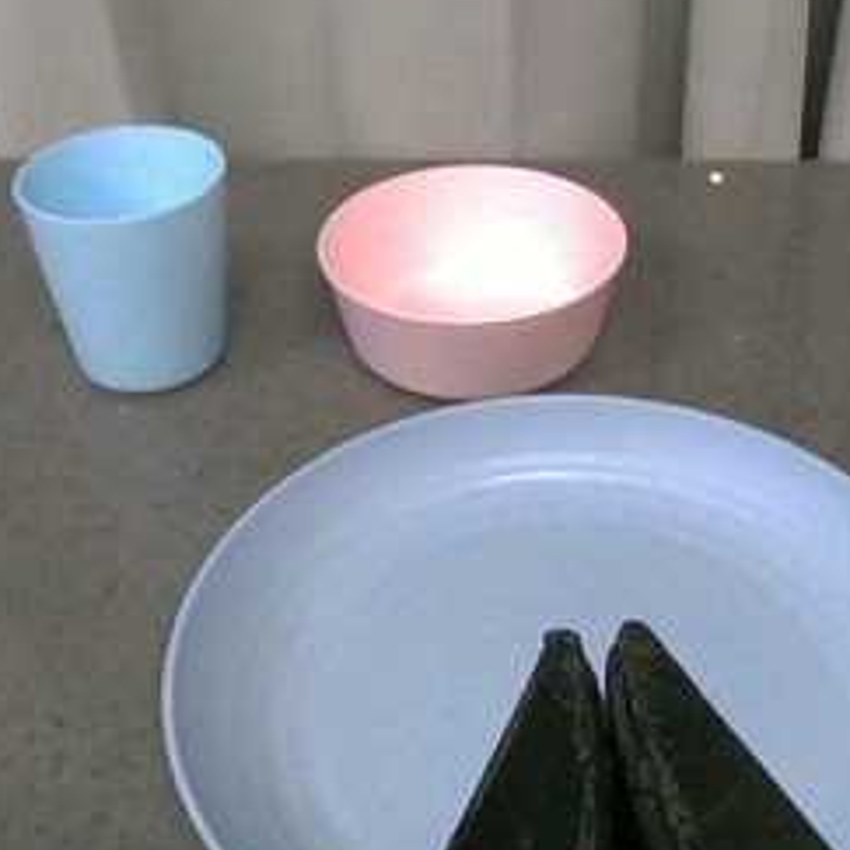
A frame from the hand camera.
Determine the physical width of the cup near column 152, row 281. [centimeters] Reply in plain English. Edge to edge, the cup near column 152, row 281 spans 6.5 cm.
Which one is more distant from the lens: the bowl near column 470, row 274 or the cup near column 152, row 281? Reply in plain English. Of the bowl near column 470, row 274 and the cup near column 152, row 281, the one sitting further away is the bowl.
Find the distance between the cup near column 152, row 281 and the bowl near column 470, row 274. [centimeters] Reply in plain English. The distance from the cup near column 152, row 281 to the bowl near column 470, row 274 is 14.2 cm.
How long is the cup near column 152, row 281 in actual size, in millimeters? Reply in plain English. The overall length of the cup near column 152, row 281 works out to 102 mm.
